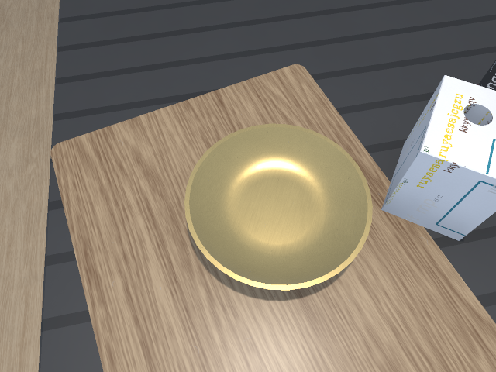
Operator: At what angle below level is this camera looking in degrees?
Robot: Approximately 60 degrees.
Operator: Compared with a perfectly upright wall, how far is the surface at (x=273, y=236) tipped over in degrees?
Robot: Approximately 90 degrees.
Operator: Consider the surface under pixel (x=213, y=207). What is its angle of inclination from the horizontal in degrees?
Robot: Approximately 33 degrees.
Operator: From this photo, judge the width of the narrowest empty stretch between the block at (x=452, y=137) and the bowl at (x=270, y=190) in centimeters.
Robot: Approximately 1.4 cm.
